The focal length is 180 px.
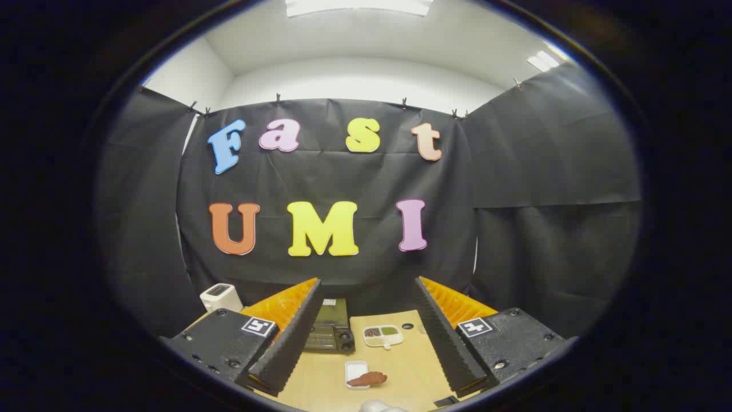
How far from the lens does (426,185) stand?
37.87 inches

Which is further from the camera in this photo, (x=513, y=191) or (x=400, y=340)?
(x=513, y=191)

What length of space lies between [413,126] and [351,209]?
66.6 cm

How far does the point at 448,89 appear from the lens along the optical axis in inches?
39.67

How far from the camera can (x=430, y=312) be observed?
97 mm

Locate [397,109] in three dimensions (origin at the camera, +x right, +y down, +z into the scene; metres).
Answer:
(0.163, -0.703, 0.966)

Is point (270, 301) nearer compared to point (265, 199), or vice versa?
point (270, 301)

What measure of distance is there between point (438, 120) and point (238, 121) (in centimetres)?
128.4

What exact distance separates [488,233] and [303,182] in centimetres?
105.0

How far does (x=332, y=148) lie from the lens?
903 millimetres

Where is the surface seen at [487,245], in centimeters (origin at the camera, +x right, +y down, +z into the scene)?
(66.3, 23.5, 87.9)

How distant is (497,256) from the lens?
800 millimetres

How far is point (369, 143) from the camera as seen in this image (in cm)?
93.4

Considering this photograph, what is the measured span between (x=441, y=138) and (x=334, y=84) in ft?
2.635

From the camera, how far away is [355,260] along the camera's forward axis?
886mm

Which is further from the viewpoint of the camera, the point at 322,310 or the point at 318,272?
the point at 318,272

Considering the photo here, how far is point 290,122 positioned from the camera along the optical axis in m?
0.856

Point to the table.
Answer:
(412, 366)
